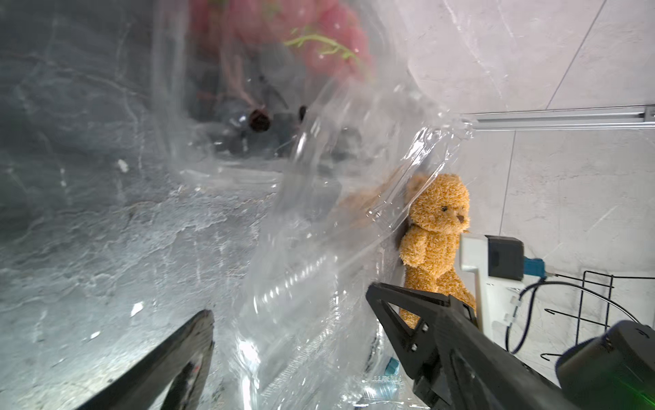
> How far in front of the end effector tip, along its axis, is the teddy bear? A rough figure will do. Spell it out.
Thirty-one centimetres
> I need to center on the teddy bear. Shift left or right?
Right
